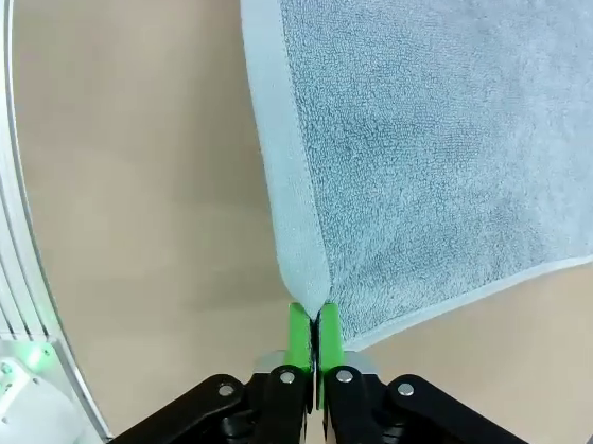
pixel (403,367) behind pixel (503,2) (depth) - 4 inches
